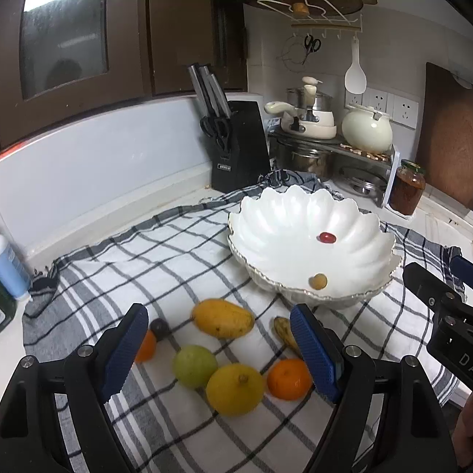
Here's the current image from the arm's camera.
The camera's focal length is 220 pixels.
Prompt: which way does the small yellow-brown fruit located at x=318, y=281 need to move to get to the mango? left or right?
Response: Left.

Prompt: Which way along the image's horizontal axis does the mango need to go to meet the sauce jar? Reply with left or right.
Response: Right.

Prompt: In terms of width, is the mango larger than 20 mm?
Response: Yes.

